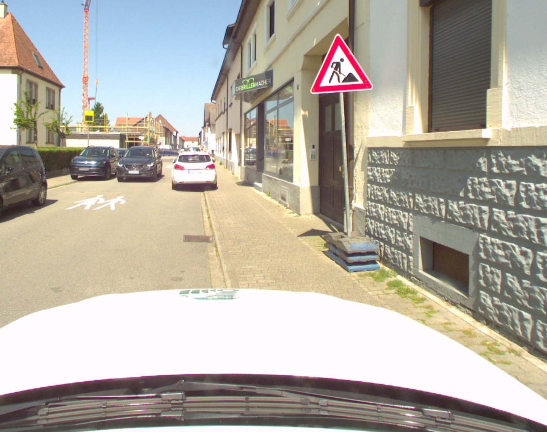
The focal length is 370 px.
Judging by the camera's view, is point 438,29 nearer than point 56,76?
Yes

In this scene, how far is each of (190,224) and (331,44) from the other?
4.57 meters

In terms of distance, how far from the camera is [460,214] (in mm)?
3732

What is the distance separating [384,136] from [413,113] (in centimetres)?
55

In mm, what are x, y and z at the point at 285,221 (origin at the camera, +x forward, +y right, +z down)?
(7888, 191, 82)

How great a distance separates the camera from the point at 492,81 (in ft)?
10.7

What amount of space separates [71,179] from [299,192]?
12.4 meters

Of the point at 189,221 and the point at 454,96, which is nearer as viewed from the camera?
the point at 454,96

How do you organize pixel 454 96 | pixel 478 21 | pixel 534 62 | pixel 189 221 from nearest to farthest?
pixel 534 62 < pixel 478 21 < pixel 454 96 < pixel 189 221

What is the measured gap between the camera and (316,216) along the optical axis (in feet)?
27.5

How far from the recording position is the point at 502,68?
3183 millimetres

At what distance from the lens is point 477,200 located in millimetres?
3523

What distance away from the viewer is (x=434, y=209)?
4074 mm

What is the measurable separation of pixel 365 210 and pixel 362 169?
1.95 feet

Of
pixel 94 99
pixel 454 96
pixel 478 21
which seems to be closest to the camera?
pixel 478 21

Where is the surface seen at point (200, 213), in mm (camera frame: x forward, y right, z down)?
(9085, -1821, -51)

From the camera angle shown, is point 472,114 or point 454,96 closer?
point 472,114

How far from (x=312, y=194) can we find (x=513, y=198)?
18.6ft

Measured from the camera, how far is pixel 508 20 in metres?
3.05

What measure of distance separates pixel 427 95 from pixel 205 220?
539cm

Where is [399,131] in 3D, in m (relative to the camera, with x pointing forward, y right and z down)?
(4.65, 1.46, -1.01)

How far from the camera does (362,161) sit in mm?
5630

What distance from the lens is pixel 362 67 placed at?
5.14m
